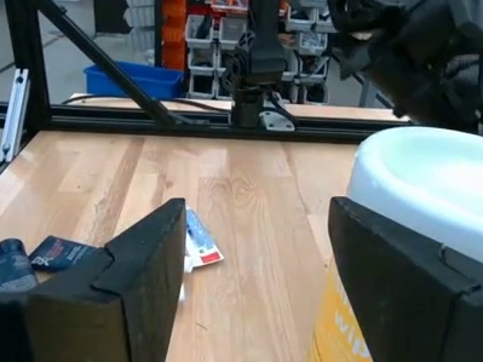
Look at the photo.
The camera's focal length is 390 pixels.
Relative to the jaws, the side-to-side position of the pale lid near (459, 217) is 9 cm right.
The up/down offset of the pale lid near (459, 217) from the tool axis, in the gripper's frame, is 3 cm down.
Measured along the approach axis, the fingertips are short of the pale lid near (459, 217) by 4 cm.
